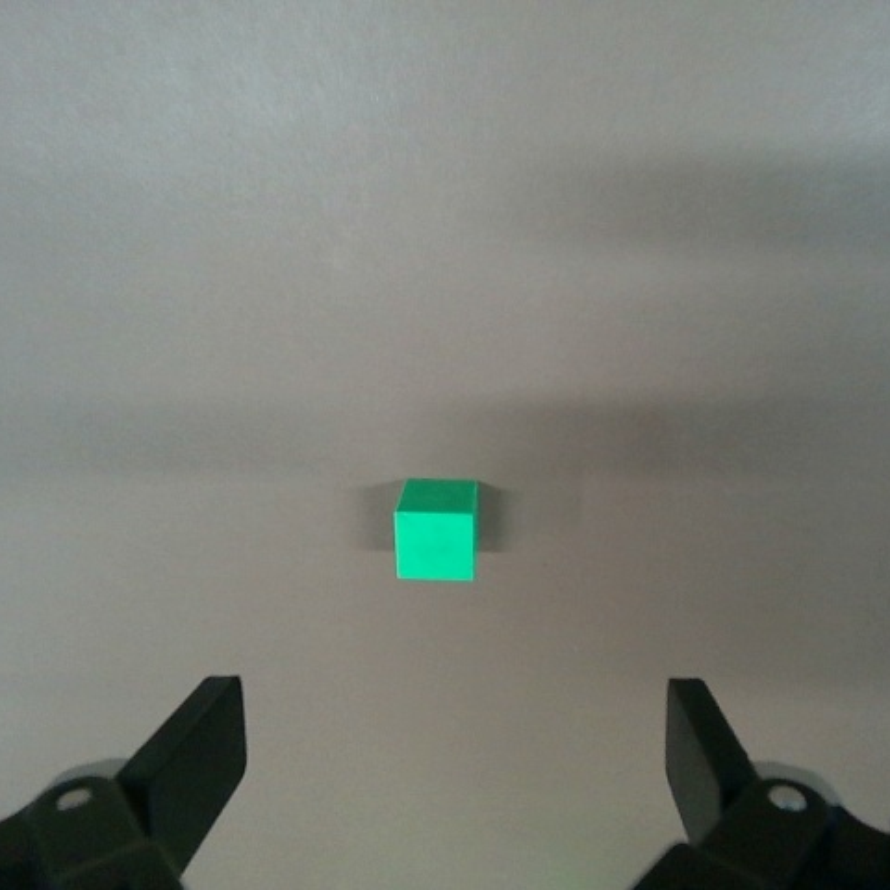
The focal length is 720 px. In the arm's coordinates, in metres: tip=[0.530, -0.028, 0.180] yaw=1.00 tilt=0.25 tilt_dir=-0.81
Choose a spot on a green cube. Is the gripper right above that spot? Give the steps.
Green cube: pixel (436, 510)
Spot straight below the gripper: (501, 468)
Offset right in the picture ~ -0.027 m
Offset up in the picture ~ -0.011 m
Picture right, in the arm's axes = (cos(yaw), sin(yaw)) = (cos(1.00), sin(1.00)) = (0.540, 0.841)
Picture up, in the arm's axes = (-sin(yaw), cos(yaw)) = (-0.841, 0.540)
Move = offset right * picture right + offset up * picture up = -0.027 * (0.540, 0.841) + (-0.011) * (-0.841, 0.540) = (-0.005, -0.029) m
Goal = tip + move = (0.530, -0.028) + (-0.005, -0.029) = (0.525, -0.057) m
Distance to move = sqrt((-0.005)**2 + (-0.029)**2) = 0.029 m
Lined up (within 0.02 m)? 0.029 >= 0.02, so no
